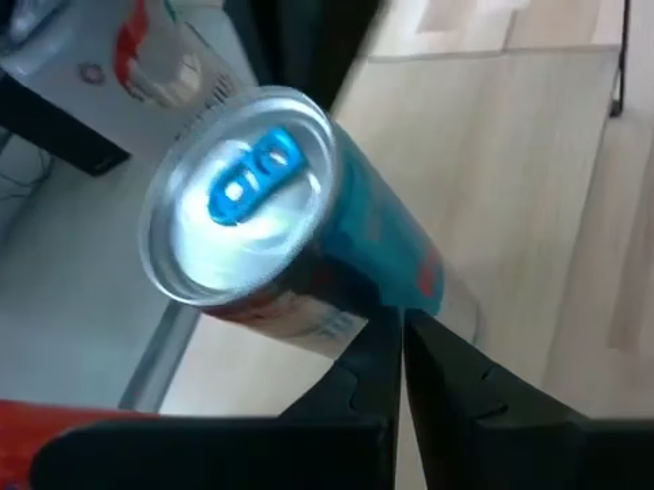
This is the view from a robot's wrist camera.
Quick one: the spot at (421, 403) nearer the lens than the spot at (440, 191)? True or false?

true

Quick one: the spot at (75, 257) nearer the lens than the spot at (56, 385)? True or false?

false

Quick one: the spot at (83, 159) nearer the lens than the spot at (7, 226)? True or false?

true

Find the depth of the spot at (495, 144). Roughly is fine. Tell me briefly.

0.2 meters, roughly.

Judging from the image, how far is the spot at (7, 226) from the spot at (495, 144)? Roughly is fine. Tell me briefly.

Estimated: 3.0 meters.

